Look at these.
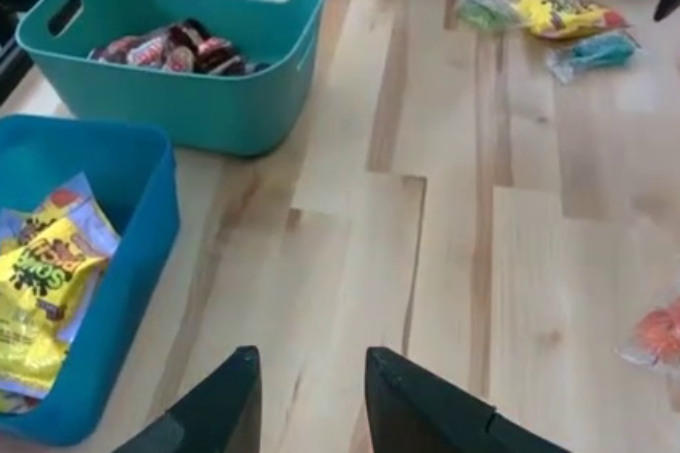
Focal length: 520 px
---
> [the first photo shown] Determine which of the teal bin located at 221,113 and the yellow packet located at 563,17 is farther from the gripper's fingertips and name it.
the yellow packet
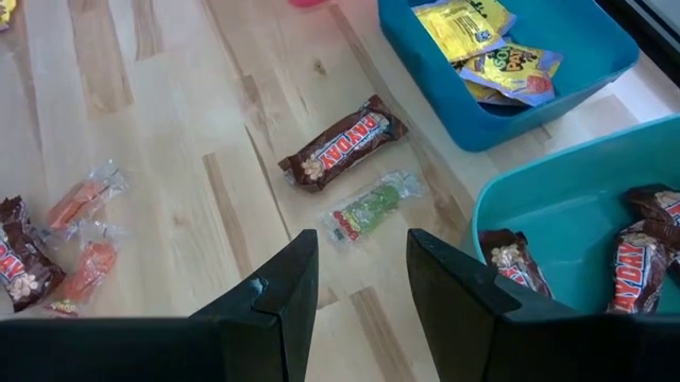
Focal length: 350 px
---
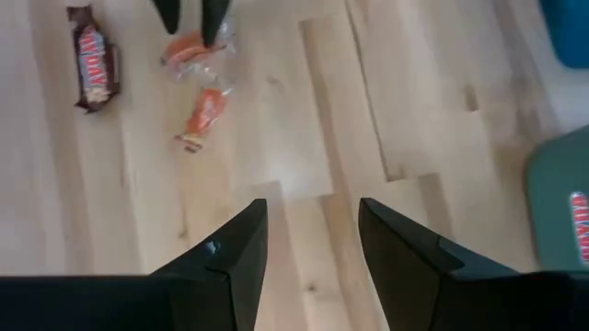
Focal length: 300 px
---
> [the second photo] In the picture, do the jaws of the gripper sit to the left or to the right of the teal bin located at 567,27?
left
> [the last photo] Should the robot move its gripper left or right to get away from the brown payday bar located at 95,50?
right
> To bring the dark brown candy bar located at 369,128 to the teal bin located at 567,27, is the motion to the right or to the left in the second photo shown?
right
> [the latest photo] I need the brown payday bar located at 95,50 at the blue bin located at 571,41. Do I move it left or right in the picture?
right
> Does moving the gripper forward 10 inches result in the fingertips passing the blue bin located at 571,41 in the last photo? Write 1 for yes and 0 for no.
1
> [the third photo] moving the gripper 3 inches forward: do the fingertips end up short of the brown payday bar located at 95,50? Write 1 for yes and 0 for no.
1
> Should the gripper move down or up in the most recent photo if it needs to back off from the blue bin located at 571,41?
down
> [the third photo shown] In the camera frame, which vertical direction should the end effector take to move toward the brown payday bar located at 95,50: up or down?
up
